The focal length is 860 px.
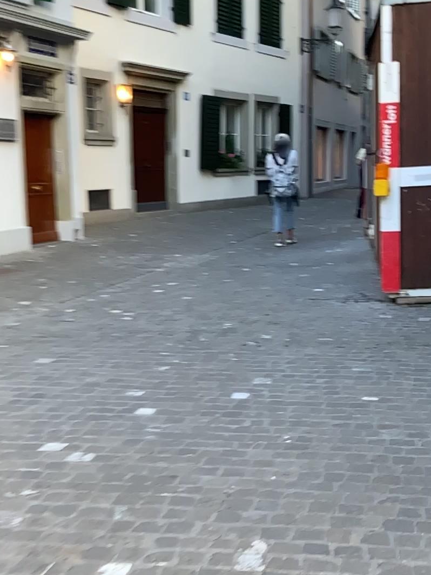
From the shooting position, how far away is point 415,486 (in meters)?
3.08

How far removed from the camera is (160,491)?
10.4 feet

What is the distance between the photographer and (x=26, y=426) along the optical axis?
161 inches

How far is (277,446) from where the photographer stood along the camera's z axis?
3634 mm

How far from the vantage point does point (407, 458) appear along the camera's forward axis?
3.39m

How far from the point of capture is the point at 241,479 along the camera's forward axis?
327 cm

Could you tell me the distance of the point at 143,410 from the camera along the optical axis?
4.29 metres

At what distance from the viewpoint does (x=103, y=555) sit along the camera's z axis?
104 inches
